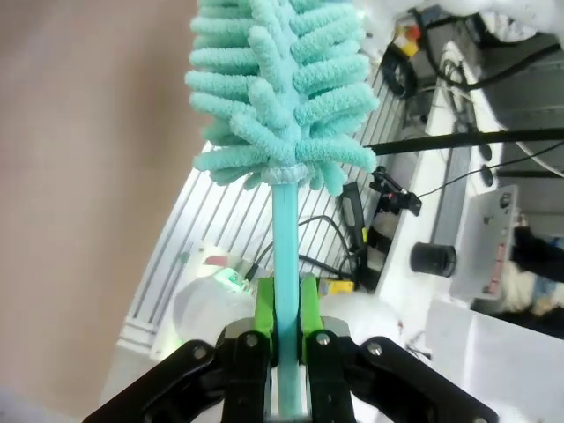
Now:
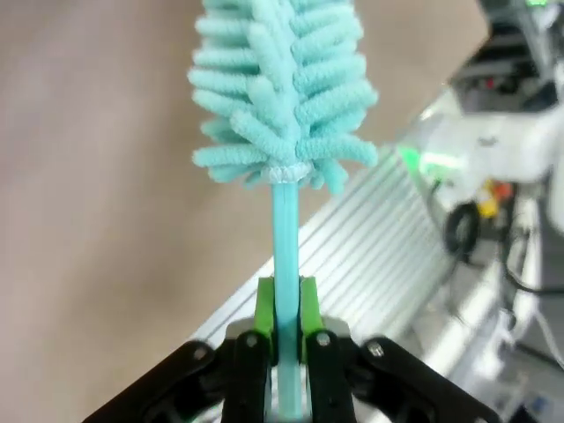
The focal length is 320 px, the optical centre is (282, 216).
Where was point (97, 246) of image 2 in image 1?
[128, 79]
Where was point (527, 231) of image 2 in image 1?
[458, 64]
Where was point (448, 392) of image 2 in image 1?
on the gripper
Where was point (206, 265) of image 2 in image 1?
hidden
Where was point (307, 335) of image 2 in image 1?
on the gripper
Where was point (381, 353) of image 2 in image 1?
on the gripper
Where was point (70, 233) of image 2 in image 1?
[108, 75]
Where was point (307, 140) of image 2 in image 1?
moved
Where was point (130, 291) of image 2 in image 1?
[158, 106]
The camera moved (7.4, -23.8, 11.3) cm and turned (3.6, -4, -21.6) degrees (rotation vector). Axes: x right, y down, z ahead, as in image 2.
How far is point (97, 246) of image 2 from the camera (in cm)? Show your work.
Same point in image 1: (128, 79)
Lens distortion: too large to triangulate
Depth by eye ≈ 26.4 cm
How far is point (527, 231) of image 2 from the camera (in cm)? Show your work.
Same point in image 1: (458, 64)
Lens distortion: too large to triangulate
Depth by eye ≈ 74.5 cm
